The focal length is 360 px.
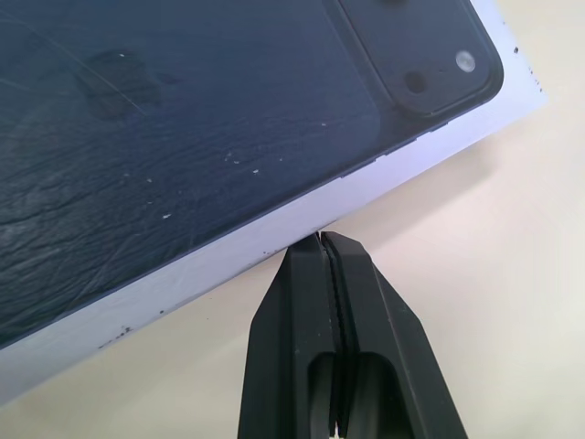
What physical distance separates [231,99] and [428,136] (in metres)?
0.06

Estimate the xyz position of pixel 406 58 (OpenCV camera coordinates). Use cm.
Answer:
(3.5, -4.7, 10.4)

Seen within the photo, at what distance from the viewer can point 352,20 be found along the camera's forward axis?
3.97 inches

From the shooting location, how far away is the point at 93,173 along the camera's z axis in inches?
3.13

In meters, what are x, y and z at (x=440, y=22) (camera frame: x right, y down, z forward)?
(0.046, -0.060, 0.108)

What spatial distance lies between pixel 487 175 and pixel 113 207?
148mm

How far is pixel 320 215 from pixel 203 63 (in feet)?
0.15

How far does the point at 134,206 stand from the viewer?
8.1cm

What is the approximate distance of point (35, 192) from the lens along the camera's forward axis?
7.7 centimetres

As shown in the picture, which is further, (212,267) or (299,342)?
(212,267)

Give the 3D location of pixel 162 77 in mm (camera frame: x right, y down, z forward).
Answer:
(-30, -34, 85)

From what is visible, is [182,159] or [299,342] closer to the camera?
[299,342]

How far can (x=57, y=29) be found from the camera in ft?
0.27

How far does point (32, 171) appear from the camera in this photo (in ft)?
0.25

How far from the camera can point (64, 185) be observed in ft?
0.26

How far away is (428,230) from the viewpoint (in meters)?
0.15

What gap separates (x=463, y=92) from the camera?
108 mm

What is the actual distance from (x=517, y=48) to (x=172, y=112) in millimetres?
109

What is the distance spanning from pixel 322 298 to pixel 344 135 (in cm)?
4.6

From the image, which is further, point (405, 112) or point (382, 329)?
point (405, 112)

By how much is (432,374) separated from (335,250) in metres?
0.03
